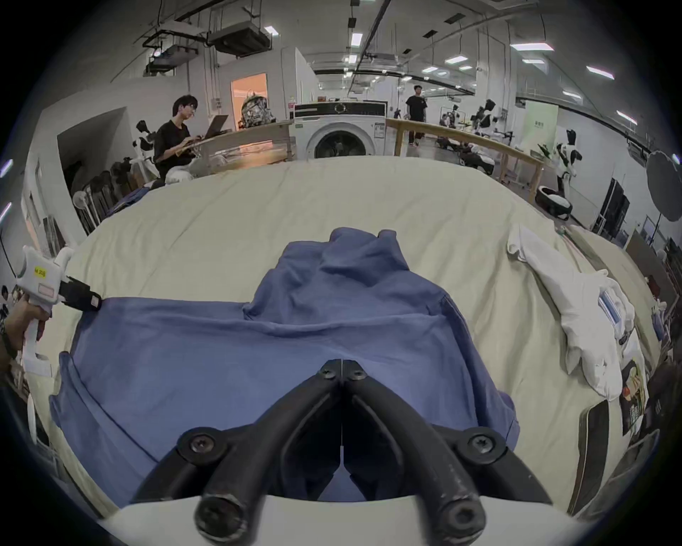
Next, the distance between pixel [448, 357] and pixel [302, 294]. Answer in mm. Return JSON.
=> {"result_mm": 163}
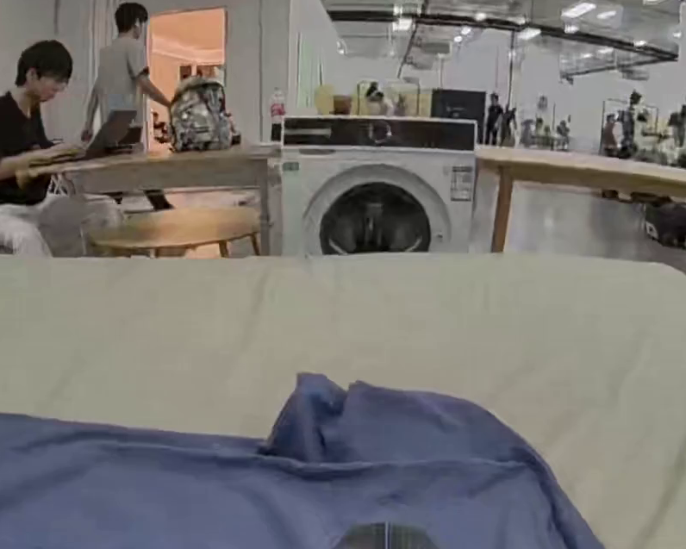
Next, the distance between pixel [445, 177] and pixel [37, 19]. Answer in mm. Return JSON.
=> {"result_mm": 6303}
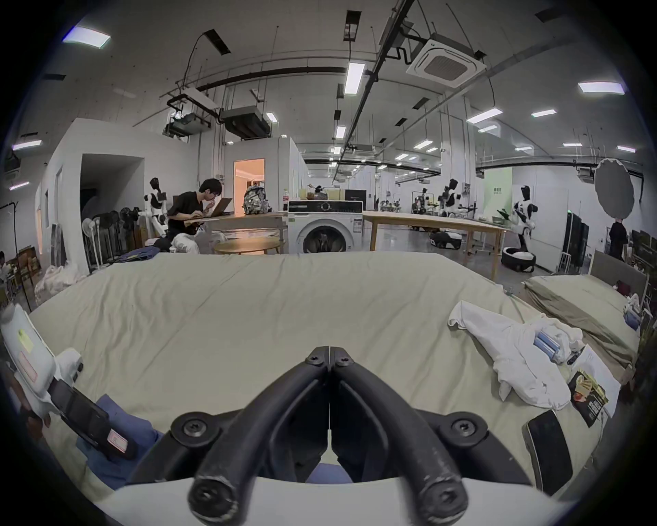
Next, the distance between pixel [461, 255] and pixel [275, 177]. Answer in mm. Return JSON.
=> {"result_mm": 5752}
